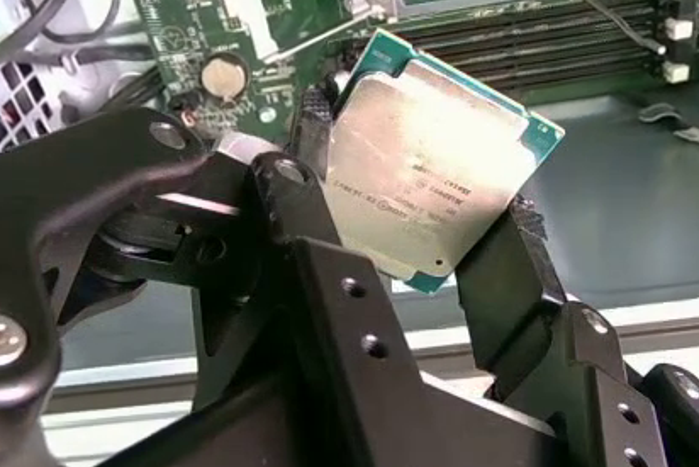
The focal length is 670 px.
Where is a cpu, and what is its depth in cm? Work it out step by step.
Pixel: (436, 174)
Edges: (333, 119), (499, 215)
Span in the image = sqrt((499 - 333)^2 + (215 - 119)^2) = 192 px
Real span ≈ 4.3 cm
Depth = focal length * real span / span in the image = 670 * 4.3 / 192 = 15.0 cm
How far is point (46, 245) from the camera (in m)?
0.079
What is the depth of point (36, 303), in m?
0.068
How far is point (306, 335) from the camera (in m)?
0.081
